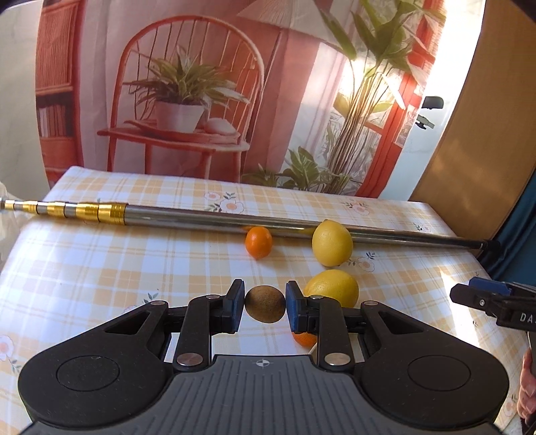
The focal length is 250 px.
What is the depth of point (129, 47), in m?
0.46
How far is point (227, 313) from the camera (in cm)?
9.9
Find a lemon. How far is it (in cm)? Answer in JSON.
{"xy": [331, 246], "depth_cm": 31.0}
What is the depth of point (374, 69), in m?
0.56
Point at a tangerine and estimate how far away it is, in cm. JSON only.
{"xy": [259, 241], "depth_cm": 30.6}
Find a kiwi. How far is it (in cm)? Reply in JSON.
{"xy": [266, 304], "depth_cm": 13.2}
